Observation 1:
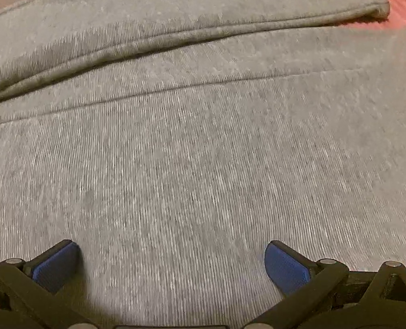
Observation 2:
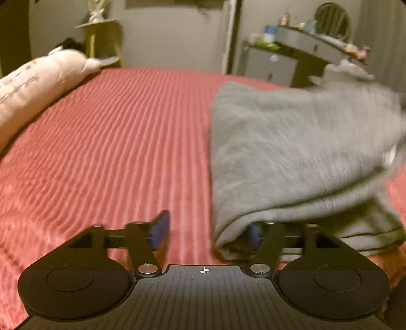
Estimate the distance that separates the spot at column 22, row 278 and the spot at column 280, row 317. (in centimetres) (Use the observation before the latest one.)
About 7.0 cm.
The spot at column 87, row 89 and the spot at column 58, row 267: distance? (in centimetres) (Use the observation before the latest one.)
About 12.1 cm.
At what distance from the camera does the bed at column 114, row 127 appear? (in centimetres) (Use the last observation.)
About 29.6 cm.
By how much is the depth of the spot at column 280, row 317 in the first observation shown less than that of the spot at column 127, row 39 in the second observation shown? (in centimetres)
144.0 cm.
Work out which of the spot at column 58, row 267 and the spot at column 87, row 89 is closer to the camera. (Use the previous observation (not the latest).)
The spot at column 58, row 267.
